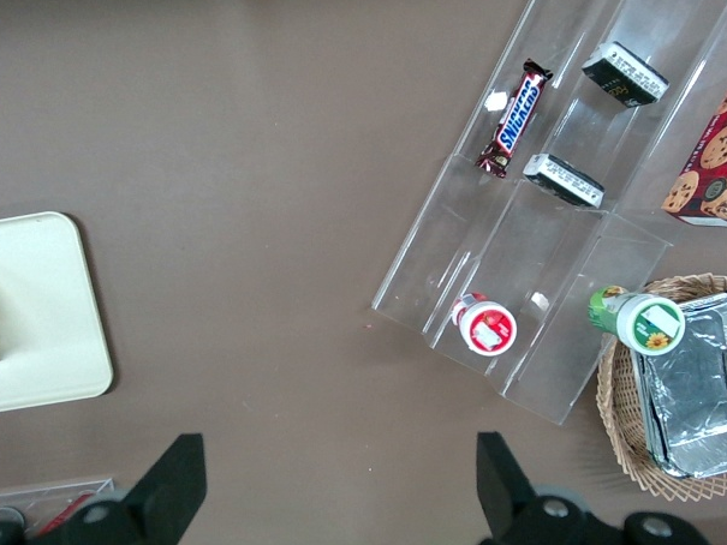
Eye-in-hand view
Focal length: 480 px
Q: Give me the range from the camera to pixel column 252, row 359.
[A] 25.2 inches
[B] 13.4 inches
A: A
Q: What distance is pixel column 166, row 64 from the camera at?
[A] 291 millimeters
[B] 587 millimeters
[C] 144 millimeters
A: B
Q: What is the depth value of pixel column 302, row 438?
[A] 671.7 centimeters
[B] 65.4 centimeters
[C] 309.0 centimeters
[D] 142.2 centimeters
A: B
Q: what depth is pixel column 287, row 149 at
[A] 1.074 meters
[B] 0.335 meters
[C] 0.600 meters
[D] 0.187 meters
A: C
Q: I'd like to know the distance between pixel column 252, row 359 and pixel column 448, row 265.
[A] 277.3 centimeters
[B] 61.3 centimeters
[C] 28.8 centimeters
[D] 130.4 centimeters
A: C
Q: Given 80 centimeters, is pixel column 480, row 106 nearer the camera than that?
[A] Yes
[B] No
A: A
